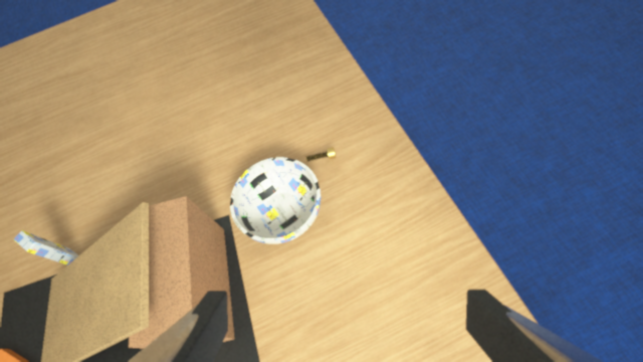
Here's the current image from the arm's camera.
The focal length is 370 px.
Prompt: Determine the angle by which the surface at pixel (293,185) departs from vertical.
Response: 54 degrees.

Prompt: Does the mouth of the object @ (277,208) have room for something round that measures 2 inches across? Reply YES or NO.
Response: YES.

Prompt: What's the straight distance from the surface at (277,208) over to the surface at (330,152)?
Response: 4 inches.

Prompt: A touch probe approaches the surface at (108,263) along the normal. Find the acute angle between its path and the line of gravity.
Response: 33 degrees.

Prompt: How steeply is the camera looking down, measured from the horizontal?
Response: 62 degrees.

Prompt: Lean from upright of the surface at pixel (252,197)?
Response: 47 degrees.

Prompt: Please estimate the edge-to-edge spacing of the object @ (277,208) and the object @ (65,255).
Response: 9 inches.

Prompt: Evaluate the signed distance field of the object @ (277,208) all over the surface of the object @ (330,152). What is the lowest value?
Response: 1 inch.

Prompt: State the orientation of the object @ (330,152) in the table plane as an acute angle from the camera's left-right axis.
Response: 11 degrees.

